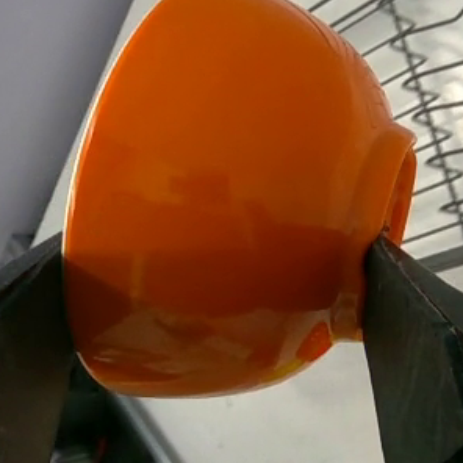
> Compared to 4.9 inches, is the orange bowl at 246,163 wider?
nope
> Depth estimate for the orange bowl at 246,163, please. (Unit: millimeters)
Estimated at 121 millimeters.
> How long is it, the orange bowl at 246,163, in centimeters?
Roughly 9.4 centimeters at its longest.
